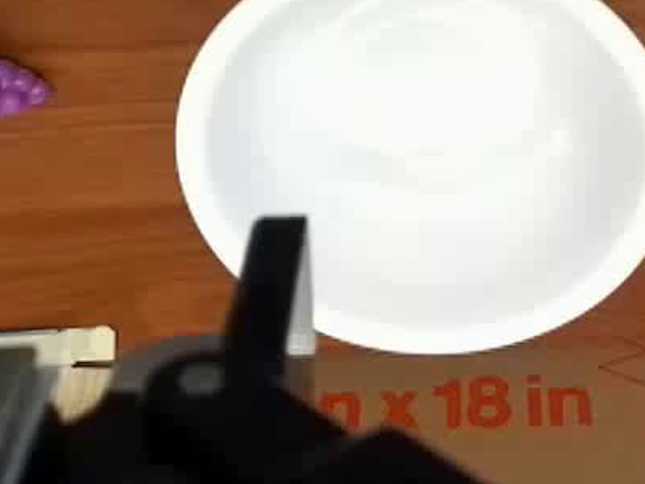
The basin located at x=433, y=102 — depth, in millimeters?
549 mm
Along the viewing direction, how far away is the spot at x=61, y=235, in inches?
25.4 in
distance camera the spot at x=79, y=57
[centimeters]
57.3 cm
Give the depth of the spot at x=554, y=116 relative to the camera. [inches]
21.2 in
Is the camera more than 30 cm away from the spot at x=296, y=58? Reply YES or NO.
YES
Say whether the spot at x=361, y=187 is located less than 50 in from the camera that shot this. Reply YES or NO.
YES
